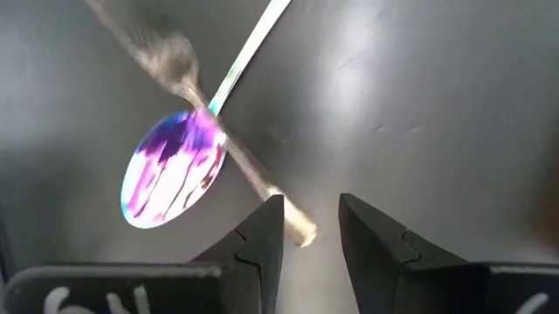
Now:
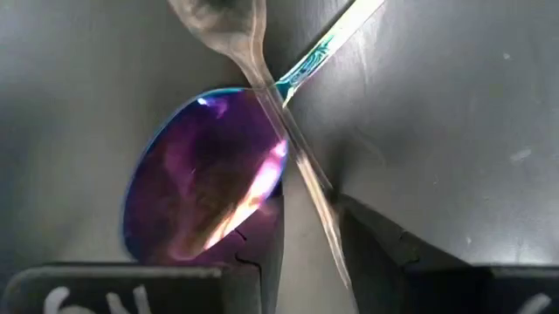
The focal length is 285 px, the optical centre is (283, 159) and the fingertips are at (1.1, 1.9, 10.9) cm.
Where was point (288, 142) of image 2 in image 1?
[224, 139]
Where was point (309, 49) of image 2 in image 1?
[226, 76]
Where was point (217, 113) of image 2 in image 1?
[175, 128]
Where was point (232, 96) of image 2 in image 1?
[184, 114]
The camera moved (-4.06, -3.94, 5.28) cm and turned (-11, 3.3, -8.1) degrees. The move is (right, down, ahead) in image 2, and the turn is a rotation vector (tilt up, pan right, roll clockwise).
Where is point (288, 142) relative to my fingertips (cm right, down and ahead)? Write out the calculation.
Match in image 1: (224, 139)
Lens distortion: small
With the camera's turn undone = (224, 139) rotated by (11, -3.3, 8.1) degrees = (212, 72)
Shift in x = 212 - 288 = -76 px
Pixels from centre = 212 - 283 = -71 px
Depth = (focal length * move right - pixels from centre * move ahead) / shift = (285 * (-4.06) - (-71) * 5.28) / (-76) = (-1157.1 - (-374.88)) / (-76) = -782.22 / (-76) = 10.3 cm
Right of the camera = (x - centre x) * depth / focal length = (288 - 283) * 10.3 / 285 = 0.2 cm
Down from the camera = (y - centre y) * depth / focal length = (142 - 159) * 10.3 / 285 = -0.6 cm
From the fingertips = (right, down, depth) - fingertips = (0.2, -0.6, 10.3) - (1.1, 1.9, 10.9) = (-0.9, -2.5, -0.6) cm
Would the fingertips close on that exact spot? no
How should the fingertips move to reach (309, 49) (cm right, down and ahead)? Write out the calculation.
Match in image 1: (226, 76)
Lens distortion: small
With the camera's turn undone = (226, 76) rotated by (11, -3.3, 8.1) degrees = (221, 1)
Shift in x = 221 - 309 = -88 px
Pixels from centre = 221 - 283 = -62 px
Depth = (focal length * move right - pixels from centre * move ahead) / shift = (285 * (-4.06) - (-62) * 5.28) / (-88) = (-1157.1 - (-327.36)) / (-88) = -829.74 / (-88) = 9.4 cm
Right of the camera = (x - centre x) * depth / focal length = (309 - 283) * 9.4 / 285 = 0.9 cm
Down from the camera = (y - centre y) * depth / focal length = (49 - 159) * 9.4 / 285 = -3.6 cm
From the fingertips = (right, down, depth) - fingertips = (0.9, -3.6, 9.4) - (1.1, 1.9, 10.9) = (-0.2, -5.5, -1.5) cm
Would the fingertips close on that exact spot? no
